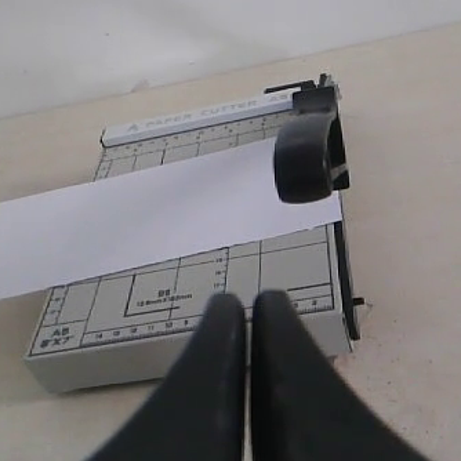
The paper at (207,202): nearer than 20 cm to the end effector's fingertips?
No

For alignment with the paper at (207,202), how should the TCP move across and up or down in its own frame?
Left 2.4 cm; down 11.1 cm

